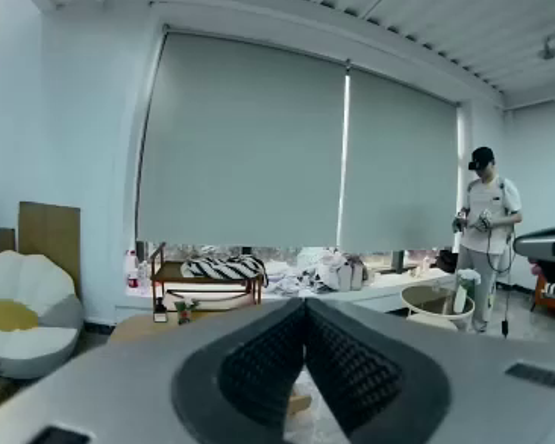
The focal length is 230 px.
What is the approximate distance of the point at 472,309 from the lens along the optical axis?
132.4 cm

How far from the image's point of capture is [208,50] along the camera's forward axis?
1619mm

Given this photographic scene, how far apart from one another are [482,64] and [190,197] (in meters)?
3.524

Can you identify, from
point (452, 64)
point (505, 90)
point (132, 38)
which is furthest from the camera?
point (505, 90)

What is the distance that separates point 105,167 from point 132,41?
0.993 m

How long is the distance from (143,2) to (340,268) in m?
2.839

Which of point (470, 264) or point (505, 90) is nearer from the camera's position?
point (470, 264)

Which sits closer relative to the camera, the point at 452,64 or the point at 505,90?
the point at 452,64

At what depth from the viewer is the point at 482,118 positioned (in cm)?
215.1

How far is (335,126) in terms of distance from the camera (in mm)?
1942

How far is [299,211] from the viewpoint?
1.992 metres

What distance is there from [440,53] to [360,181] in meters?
1.825

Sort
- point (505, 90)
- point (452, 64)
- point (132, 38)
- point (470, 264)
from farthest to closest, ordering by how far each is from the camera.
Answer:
point (505, 90) > point (452, 64) > point (470, 264) > point (132, 38)

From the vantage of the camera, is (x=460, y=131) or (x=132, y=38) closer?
(x=132, y=38)

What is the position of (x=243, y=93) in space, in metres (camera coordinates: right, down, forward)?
(-0.308, -1.071, 1.740)

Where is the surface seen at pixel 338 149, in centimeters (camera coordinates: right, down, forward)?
(56.1, -66.7, 198.1)

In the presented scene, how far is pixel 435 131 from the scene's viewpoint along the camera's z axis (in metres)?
2.210

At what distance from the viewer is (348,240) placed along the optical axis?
212.7 centimetres

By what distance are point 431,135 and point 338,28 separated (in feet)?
5.324

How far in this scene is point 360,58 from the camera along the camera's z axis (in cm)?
179.9

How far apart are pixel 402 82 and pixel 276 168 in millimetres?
1766

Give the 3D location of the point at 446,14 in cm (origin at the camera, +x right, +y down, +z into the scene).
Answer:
(146.2, -180.7, 119.4)

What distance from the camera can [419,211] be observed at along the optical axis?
2.285 meters
